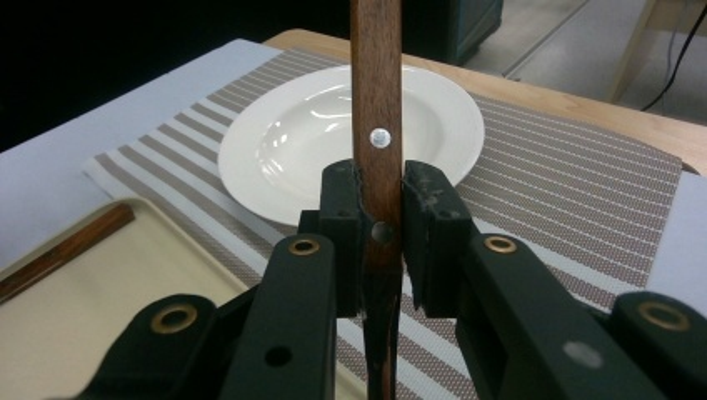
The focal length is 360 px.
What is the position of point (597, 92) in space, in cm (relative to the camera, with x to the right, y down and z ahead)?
(106.9, -47.4, 156.2)

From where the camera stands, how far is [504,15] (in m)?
2.202

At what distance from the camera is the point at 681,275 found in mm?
212

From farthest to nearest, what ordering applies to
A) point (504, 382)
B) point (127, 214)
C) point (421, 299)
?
point (127, 214) → point (421, 299) → point (504, 382)

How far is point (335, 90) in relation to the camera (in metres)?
0.356

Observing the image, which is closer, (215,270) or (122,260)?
(215,270)

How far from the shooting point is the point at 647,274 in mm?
216

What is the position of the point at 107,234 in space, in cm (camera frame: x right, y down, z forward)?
(-19.7, 2.6, 28.9)

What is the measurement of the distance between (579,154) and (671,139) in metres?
0.105

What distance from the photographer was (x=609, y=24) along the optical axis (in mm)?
1965

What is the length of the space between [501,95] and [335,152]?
20.6 cm

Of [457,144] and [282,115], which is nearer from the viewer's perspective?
[457,144]

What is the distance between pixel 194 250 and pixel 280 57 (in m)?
0.322

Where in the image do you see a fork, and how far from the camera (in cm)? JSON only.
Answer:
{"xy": [379, 159], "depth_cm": 9.6}

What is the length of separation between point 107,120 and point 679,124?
1.977 ft

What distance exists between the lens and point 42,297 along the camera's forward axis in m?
0.258

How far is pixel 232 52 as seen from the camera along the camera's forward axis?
1.703ft

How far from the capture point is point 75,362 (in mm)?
221
